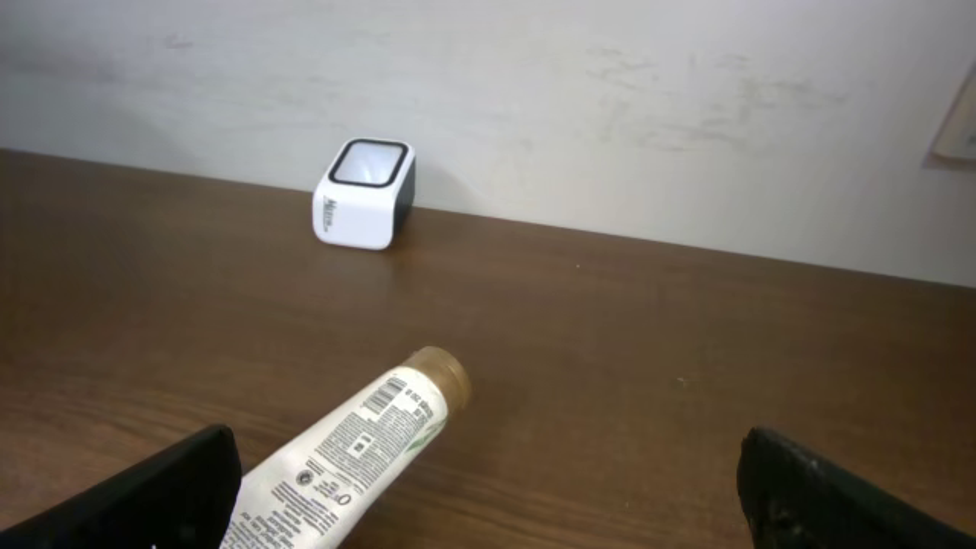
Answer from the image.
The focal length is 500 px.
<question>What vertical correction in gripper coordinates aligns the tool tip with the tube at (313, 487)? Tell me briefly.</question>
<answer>The gripper should go 0.123 meters down.</answer>
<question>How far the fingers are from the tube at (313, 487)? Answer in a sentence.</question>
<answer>The straight-line distance between the gripper tips and the tube at (313, 487) is 0.180 meters.</answer>
